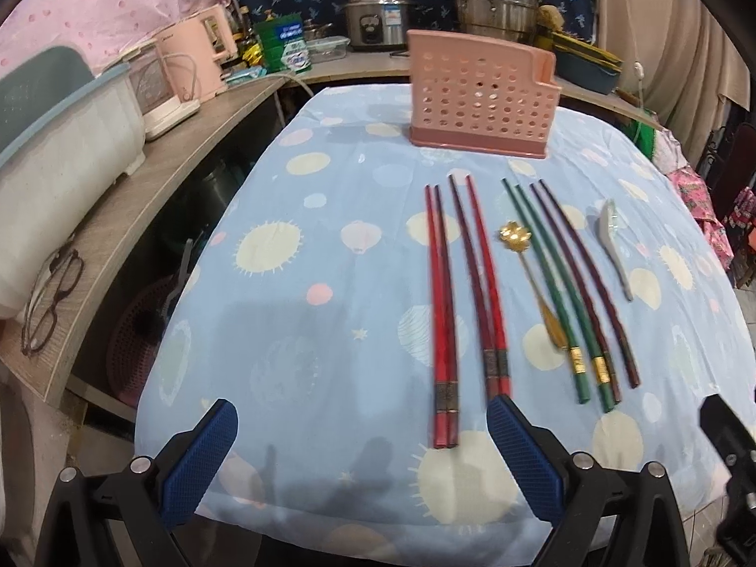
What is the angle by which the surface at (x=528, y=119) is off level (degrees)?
88
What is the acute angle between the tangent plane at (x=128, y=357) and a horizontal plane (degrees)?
77
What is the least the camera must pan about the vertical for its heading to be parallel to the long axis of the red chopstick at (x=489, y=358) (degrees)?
5
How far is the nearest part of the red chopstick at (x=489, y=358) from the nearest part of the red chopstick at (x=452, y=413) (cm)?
1.6
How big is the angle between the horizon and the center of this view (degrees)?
53
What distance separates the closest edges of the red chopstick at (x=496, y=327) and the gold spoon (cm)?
1.2
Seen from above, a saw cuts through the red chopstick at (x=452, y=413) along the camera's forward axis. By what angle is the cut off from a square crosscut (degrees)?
89
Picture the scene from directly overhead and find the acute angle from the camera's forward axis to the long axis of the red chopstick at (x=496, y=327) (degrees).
9
